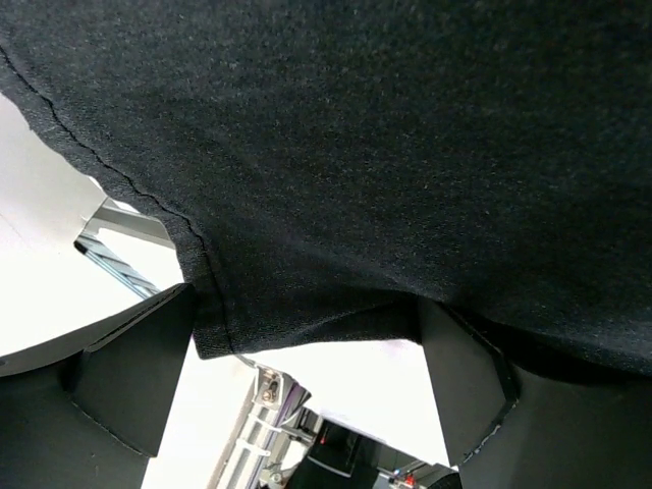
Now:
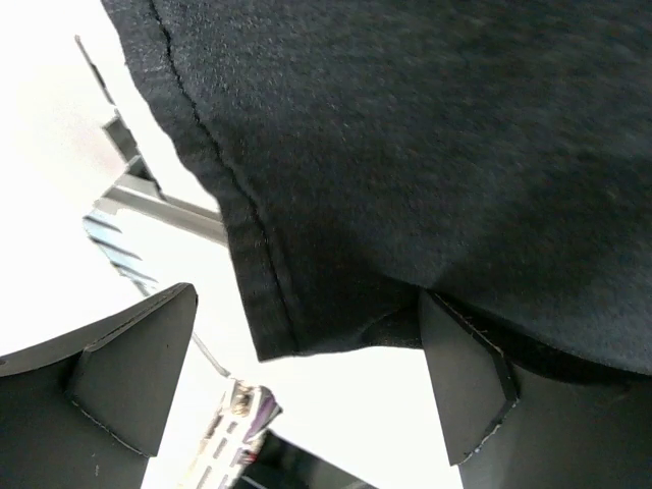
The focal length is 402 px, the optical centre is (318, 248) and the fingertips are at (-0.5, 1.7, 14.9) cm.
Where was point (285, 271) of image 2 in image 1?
[223, 278]
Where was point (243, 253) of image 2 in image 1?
[188, 262]
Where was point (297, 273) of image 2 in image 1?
[234, 280]
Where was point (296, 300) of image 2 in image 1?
[233, 303]
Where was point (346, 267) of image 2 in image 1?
[284, 273]
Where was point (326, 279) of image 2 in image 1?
[263, 285]
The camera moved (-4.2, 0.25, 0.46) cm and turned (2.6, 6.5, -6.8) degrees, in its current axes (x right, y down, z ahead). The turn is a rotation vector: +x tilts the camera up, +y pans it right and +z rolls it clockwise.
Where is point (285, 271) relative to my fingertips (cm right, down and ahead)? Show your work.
Same point in image 1: (223, 278)
Lens distortion: small
Corrected for the turn = (223, 278) rotated by (-2.6, -6.5, 6.8) degrees = (169, 283)
Shift in x = 169 - 285 = -116 px
Pixels from centre = 169 - 318 = -149 px
Depth = (focal length * move right - pixels from centre * move ahead) / shift = (402 * (-4.2) - (-149) * 0.46) / (-116) = (-1688.4 - (-68.54)) / (-116) = -1619.86 / (-116) = 14.0 cm
Right of the camera = (x - centre x) * depth / focal length = (285 - 318) * 14.0 / 402 = -1.1 cm
Down from the camera = (y - centre y) * depth / focal length = (271 - 248) * 14.0 / 402 = 0.8 cm
From the fingertips = (right, down, depth) - fingertips = (-1.1, 0.8, 14.0) - (-0.5, 1.7, 14.9) = (-0.6, -0.9, -0.9) cm
Between the fingers? maybe
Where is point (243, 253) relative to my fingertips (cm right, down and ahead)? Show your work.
Same point in image 1: (188, 262)
Lens distortion: small
Corrected for the turn = (188, 262) rotated by (-2.6, -6.5, 6.8) degrees = (133, 262)
Shift in x = 133 - 243 = -110 px
Pixels from centre = 133 - 318 = -185 px
Depth = (focal length * move right - pixels from centre * move ahead) / shift = (402 * (-4.2) - (-185) * 0.46) / (-110) = (-1688.4 - (-85.1)) / (-110) = -1603.3 / (-110) = 14.6 cm
Right of the camera = (x - centre x) * depth / focal length = (243 - 318) * 14.6 / 402 = -2.7 cm
Down from the camera = (y - centre y) * depth / focal length = (253 - 248) * 14.6 / 402 = 0.2 cm
From the fingertips = (right, down, depth) - fingertips = (-2.7, 0.2, 14.6) - (-0.5, 1.7, 14.9) = (-2.2, -1.5, -0.3) cm
Between the fingers? maybe
